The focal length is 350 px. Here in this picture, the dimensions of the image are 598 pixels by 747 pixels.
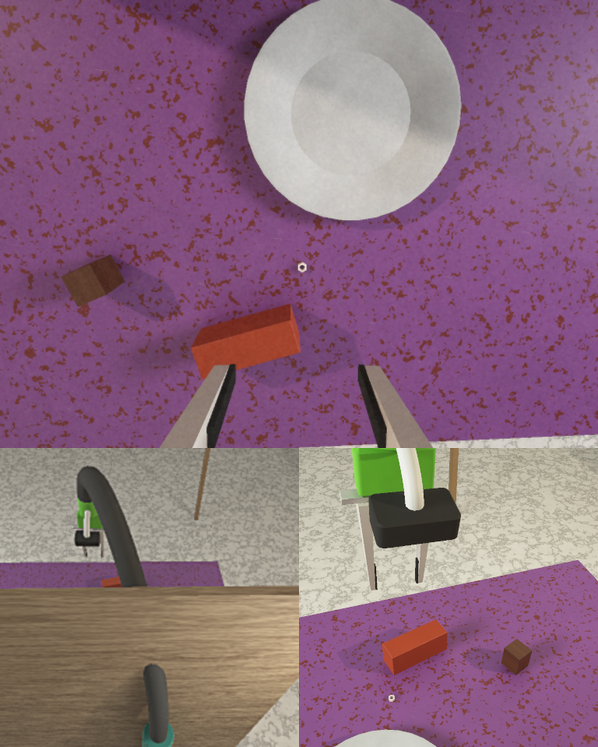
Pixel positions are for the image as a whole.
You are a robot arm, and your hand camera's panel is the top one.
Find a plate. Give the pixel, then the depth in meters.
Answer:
(352, 108), 0.381 meters

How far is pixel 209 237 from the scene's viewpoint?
0.402 m

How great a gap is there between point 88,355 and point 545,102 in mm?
601

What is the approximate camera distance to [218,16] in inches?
14.40

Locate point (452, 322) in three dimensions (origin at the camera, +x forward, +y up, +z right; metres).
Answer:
(0.429, -0.120, 0.188)

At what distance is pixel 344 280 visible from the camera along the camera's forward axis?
41.6 cm

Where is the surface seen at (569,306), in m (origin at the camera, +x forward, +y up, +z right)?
(0.431, -0.101, 0.332)

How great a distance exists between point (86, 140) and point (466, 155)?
42.1 cm

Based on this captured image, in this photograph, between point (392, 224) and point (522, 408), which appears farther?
point (522, 408)

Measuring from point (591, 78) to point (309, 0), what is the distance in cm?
32.2

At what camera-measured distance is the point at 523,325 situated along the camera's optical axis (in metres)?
0.433

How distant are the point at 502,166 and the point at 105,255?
465 mm

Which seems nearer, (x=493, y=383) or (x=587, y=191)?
(x=587, y=191)

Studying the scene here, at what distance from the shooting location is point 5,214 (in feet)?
1.281

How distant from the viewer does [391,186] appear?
388mm

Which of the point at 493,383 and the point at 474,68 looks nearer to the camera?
the point at 474,68

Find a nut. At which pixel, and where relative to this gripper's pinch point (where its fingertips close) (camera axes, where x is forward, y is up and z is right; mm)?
(304,269), offset (282, 1, 7)

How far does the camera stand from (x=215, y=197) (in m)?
0.395

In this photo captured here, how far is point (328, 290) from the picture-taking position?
0.417m

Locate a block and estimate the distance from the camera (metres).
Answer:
(248, 339), 0.372 metres
